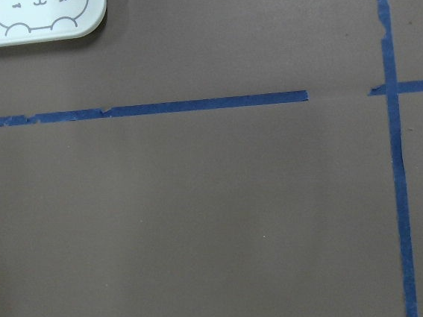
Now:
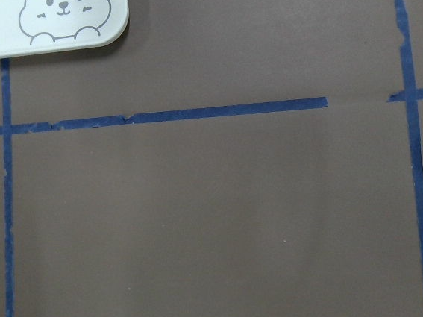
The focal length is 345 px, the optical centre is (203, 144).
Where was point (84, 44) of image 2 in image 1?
[61, 35]
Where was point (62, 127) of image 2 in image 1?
[38, 121]
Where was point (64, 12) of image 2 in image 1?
[40, 2]
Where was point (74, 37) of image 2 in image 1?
[50, 28]
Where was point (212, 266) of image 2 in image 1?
[191, 262]
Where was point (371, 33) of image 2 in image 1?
[353, 25]
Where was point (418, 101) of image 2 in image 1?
[399, 95]
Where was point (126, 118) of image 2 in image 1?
[103, 112]
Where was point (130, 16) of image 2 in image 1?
[108, 6]
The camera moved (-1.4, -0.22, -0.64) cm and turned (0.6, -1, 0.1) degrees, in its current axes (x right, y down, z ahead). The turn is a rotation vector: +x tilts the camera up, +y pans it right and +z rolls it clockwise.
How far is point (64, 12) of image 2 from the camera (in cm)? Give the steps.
Same point in image 1: (40, 2)
Lens distortion: small
With the camera's turn undone = (40, 2) rotated by (-0.6, 1, -0.1) degrees = (48, 8)
Disparity in x = 48 - 64 = -16 px
Pixels from centre = 48 - 203 = -155 px
Depth = (focal length × move right - pixels from centre × move ahead) / disparity = (345 × (-1.4) - (-155) × (-0.64)) / (-16) = (-483 - 99.2) / (-16) = -582.2 / (-16) = 36.4 cm
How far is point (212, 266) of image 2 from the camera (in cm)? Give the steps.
Same point in image 1: (191, 262)
Lens distortion: small
With the camera's turn undone = (191, 262) rotated by (-0.6, 1, -0.1) degrees = (197, 266)
Disparity in x = 197 - 212 = -15 px
Pixels from centre = 197 - 203 = -6 px
Depth = (focal length × move right - pixels from centre × move ahead) / disparity = (345 × (-1.4) - (-6) × (-0.64)) / (-15) = (-483 - 3.84) / (-15) = -486.84 / (-15) = 32.5 cm
